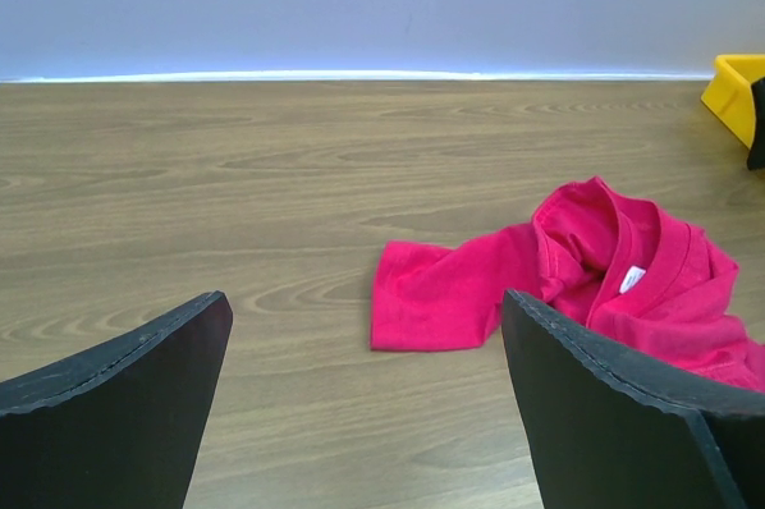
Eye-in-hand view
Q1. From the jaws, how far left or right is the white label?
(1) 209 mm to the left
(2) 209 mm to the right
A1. (2) 209 mm to the right

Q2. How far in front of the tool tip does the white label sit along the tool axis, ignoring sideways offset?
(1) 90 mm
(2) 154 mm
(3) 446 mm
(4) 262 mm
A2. (2) 154 mm

